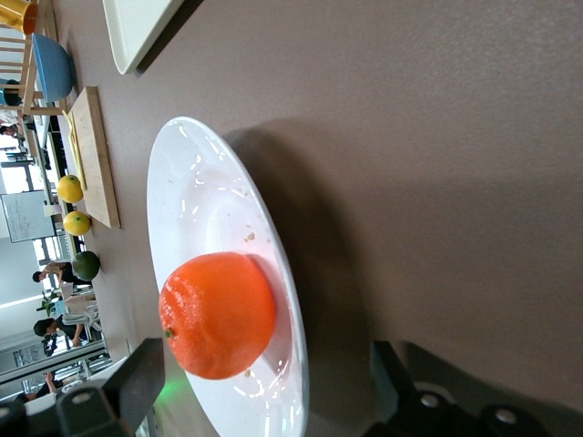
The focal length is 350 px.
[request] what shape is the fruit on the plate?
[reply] roundish, slightly flattened
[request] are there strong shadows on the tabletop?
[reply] yes, dark soft-edged ones
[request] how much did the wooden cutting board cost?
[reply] can't tell what it cost just from the photo.
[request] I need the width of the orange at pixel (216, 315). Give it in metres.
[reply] 0.063
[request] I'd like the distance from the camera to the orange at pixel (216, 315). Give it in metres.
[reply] 0.185
